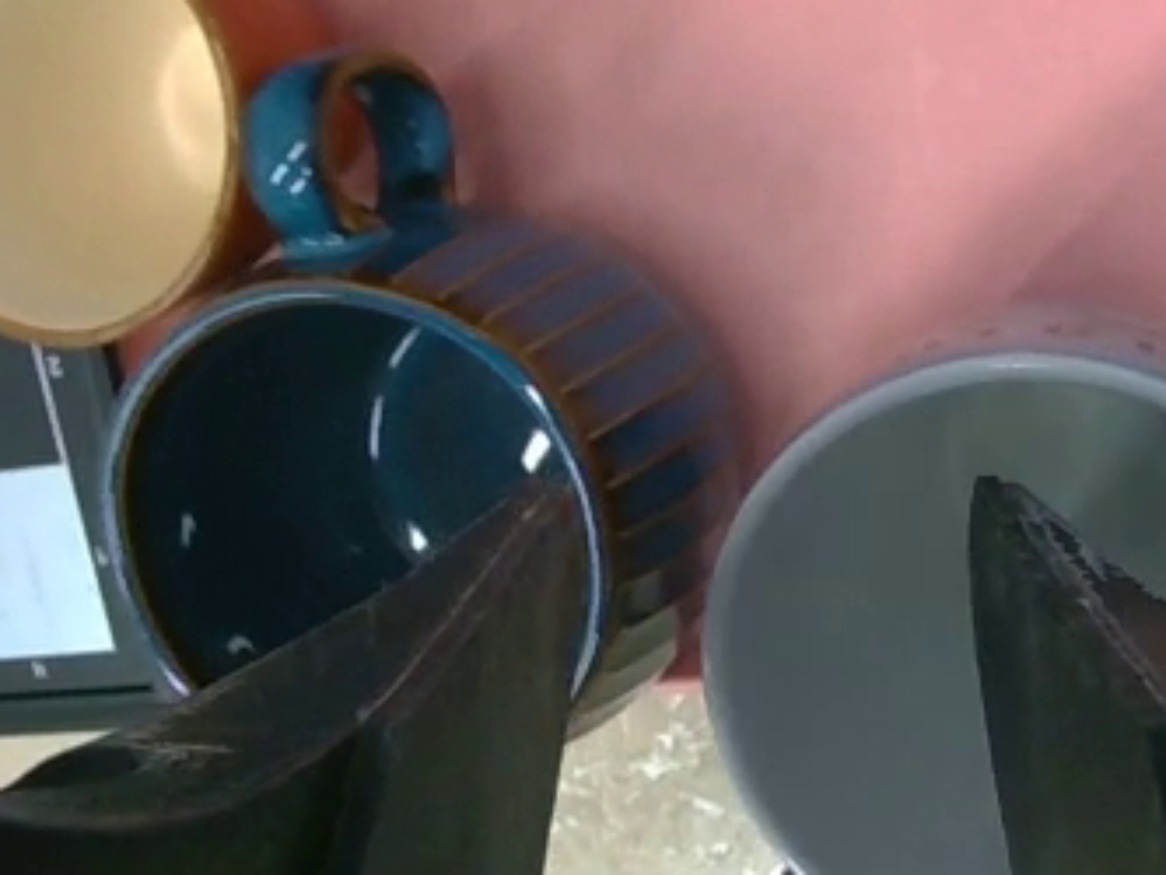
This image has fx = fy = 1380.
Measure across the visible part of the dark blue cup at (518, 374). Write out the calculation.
Physical size ≈ 8.0 cm
Endpoints: (143, 368), (721, 378)
Apparent size = √((721 − 143)² + (378 − 368)²) = 578 px
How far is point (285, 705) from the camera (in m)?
0.086
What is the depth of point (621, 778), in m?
0.254
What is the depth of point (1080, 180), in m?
0.212
